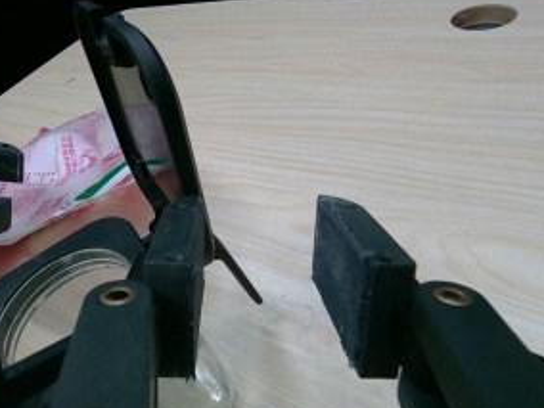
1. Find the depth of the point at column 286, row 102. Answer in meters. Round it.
Maybe 0.36 m.
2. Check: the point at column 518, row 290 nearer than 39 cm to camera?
Yes
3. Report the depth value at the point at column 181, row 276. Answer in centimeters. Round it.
About 7 cm.
